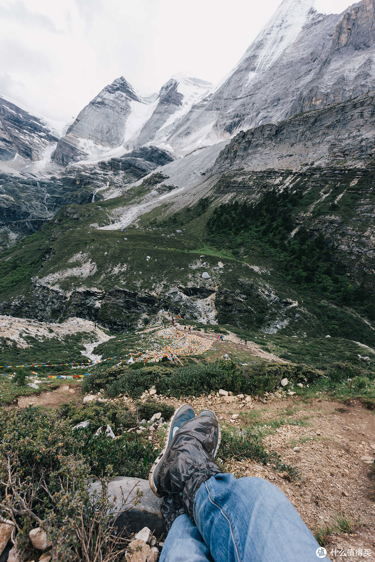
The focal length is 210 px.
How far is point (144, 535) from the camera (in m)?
2.139
